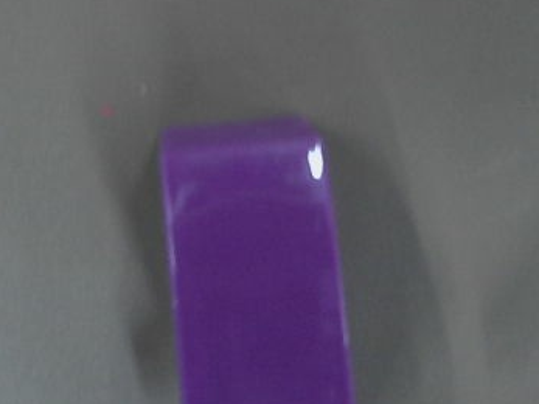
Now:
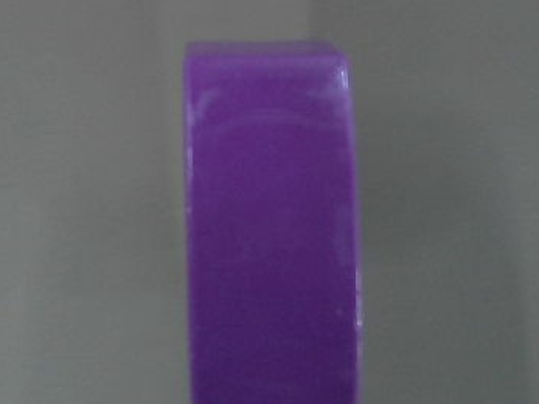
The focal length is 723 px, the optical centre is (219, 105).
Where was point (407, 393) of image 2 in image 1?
out of view
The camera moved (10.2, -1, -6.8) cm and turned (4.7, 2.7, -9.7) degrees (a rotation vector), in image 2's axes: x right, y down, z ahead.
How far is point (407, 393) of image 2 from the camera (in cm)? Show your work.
In image 1: out of view, so can't triangulate
Depth by eye ~ 23.8 cm
